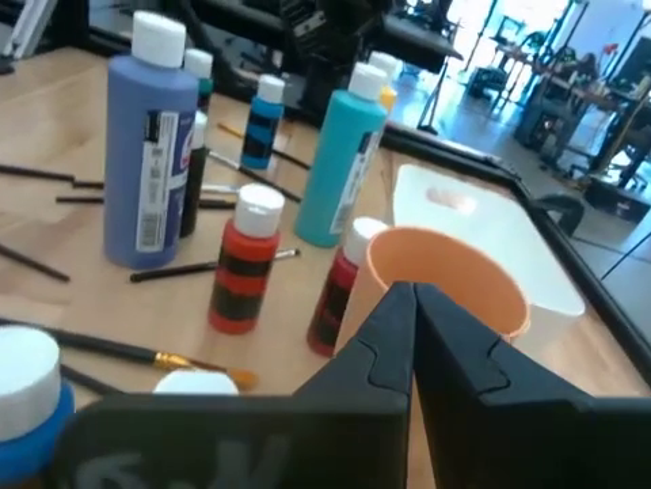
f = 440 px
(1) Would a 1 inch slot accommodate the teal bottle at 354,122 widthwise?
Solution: no
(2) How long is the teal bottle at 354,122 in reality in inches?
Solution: It's about 6.5 inches long.
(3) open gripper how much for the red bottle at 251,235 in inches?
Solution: I'd say 1.2 inches.
